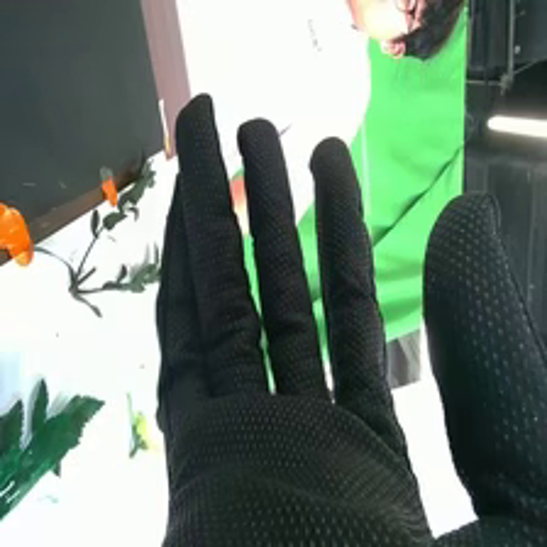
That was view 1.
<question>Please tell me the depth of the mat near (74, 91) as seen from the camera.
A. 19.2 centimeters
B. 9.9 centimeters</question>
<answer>A. 19.2 centimeters</answer>
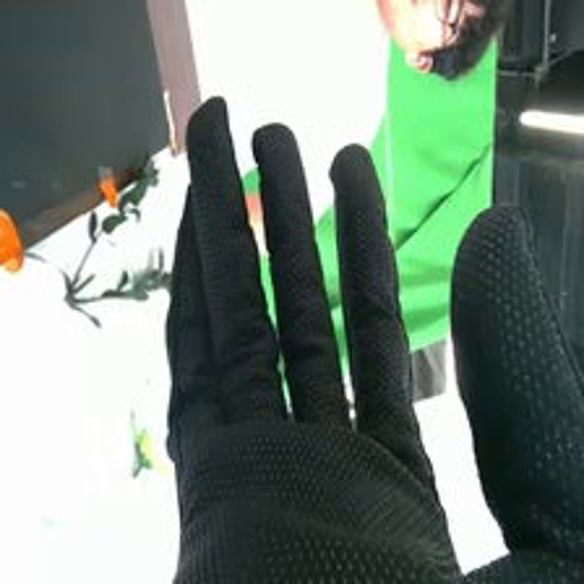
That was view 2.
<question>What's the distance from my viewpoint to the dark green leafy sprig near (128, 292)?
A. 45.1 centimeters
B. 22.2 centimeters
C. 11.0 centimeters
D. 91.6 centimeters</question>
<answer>B. 22.2 centimeters</answer>
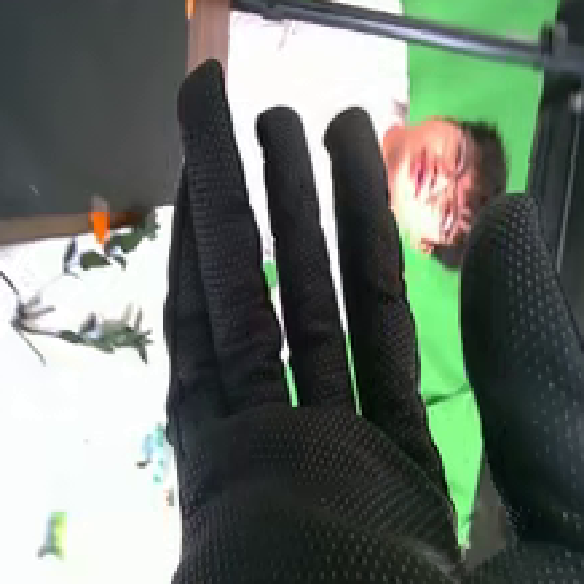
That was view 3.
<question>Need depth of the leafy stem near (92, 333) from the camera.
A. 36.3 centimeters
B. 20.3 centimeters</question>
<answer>B. 20.3 centimeters</answer>
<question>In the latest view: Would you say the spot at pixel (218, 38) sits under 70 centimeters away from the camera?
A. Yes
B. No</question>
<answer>A. Yes</answer>
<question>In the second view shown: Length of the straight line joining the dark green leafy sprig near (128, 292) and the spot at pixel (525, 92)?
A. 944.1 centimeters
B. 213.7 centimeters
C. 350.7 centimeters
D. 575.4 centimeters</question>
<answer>B. 213.7 centimeters</answer>
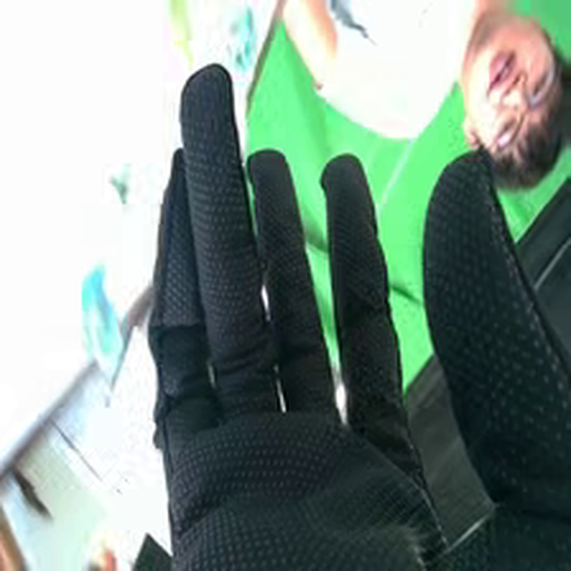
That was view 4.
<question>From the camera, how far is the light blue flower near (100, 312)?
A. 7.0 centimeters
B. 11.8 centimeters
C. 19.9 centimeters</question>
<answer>C. 19.9 centimeters</answer>
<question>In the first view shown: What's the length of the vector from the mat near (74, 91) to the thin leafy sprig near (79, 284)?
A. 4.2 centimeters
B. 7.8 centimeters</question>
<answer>B. 7.8 centimeters</answer>
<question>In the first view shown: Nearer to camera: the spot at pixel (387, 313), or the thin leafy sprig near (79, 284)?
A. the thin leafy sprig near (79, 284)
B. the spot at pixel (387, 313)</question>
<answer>A. the thin leafy sprig near (79, 284)</answer>
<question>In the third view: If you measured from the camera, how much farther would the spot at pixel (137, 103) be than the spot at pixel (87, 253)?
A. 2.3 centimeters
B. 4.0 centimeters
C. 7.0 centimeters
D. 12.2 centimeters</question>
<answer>B. 4.0 centimeters</answer>
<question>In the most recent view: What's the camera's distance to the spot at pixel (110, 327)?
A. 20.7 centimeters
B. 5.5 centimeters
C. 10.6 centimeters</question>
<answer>A. 20.7 centimeters</answer>
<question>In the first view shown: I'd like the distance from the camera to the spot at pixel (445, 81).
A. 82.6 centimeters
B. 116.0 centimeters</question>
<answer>B. 116.0 centimeters</answer>
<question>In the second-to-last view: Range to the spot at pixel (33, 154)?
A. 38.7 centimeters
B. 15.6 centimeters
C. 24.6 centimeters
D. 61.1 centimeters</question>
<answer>B. 15.6 centimeters</answer>
